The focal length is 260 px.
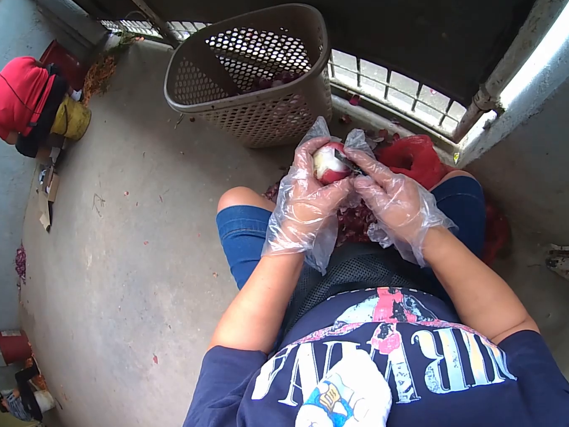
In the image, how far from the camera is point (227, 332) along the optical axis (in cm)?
30.3

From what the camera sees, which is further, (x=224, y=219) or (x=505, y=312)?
(x=224, y=219)

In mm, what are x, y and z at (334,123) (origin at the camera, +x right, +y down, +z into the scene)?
(176, -326, 878)

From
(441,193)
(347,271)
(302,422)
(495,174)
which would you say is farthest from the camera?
(495,174)

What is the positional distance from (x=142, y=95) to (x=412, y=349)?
158.9cm

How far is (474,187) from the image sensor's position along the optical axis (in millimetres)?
401

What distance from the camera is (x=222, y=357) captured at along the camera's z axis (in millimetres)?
274

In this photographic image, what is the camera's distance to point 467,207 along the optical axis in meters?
0.398

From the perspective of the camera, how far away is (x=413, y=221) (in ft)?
0.793

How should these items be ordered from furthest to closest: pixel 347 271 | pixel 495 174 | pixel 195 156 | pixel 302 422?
1. pixel 195 156
2. pixel 495 174
3. pixel 347 271
4. pixel 302 422

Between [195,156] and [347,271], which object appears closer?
[347,271]

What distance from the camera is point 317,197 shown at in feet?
0.927

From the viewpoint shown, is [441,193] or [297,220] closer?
[297,220]

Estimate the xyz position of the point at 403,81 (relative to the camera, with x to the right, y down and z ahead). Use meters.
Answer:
(0.436, -0.500, 0.806)

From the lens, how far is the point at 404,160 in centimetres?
76.5

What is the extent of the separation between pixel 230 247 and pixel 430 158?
538 mm

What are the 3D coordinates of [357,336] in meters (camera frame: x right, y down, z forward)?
(0.069, 0.121, 0.226)

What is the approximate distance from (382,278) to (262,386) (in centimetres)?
22.2

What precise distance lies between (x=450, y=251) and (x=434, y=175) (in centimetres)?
42.1

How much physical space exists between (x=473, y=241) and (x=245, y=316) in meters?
0.440

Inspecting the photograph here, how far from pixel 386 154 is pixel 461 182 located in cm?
36.7

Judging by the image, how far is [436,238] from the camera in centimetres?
24.2

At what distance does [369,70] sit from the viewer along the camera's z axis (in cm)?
85.6
